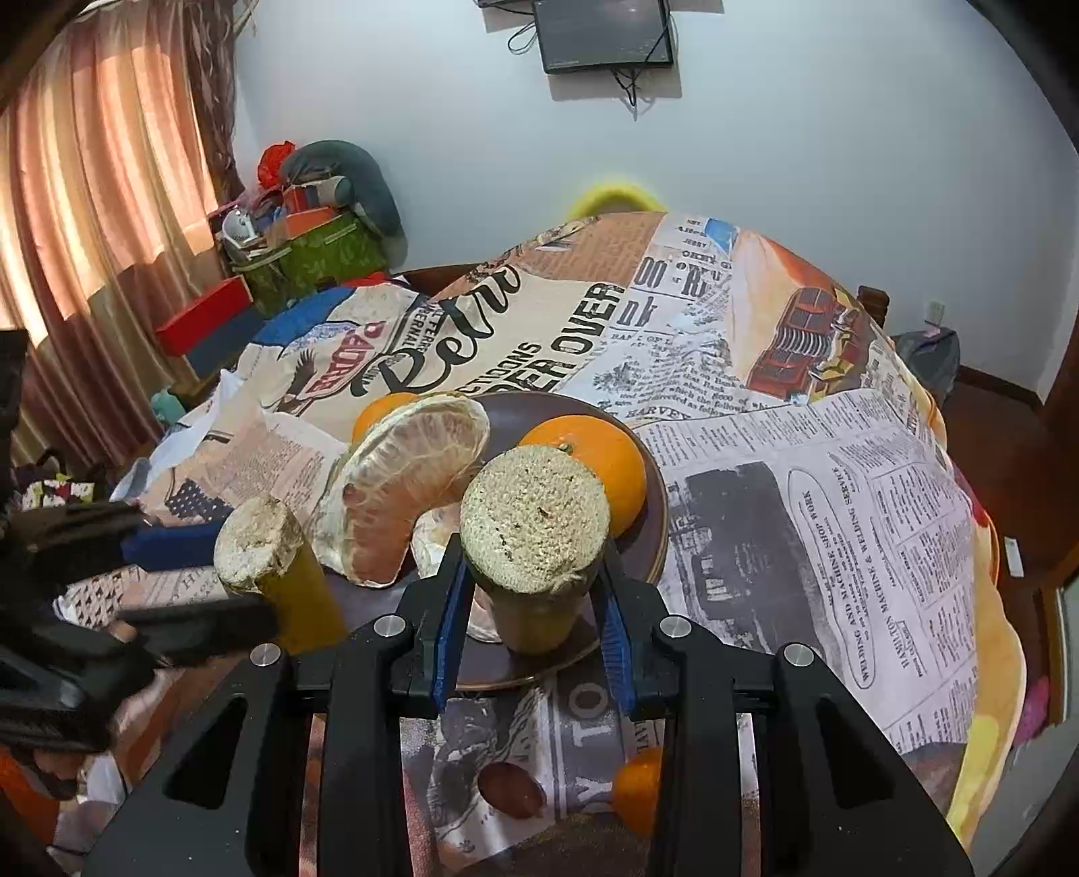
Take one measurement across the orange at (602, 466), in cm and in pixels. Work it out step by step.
True size ≈ 5.9 cm
Endpoints: (553, 418), (642, 506)
Size in the image = √((642 − 553)² + (506 − 418)²) = 125 px
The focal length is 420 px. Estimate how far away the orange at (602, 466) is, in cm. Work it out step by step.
Distance = focal length × true size / size in the image = 420 × 5.9 / 125 = 19.8 cm
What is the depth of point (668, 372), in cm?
32.2
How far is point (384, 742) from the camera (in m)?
0.05
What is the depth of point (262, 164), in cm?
134.9
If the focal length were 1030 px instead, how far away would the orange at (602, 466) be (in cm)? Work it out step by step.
Distance = focal length × true size / size in the image = 1030 × 5.9 / 125 = 48.6 cm
